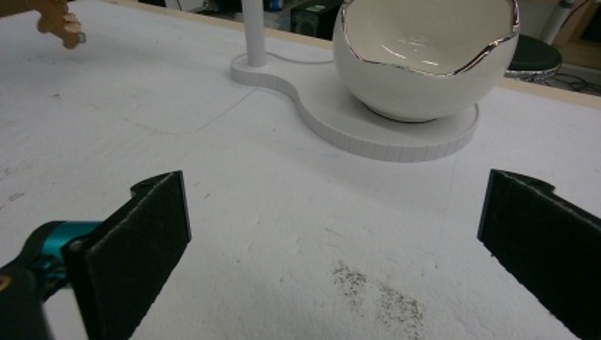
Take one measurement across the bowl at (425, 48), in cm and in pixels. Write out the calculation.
Physical size ≈ 12.1 cm
Edges: (335, 60), (510, 60)
Size in the image = 510 - 335 = 175 px
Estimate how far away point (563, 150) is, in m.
0.255
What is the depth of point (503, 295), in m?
0.162
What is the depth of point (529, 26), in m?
1.465
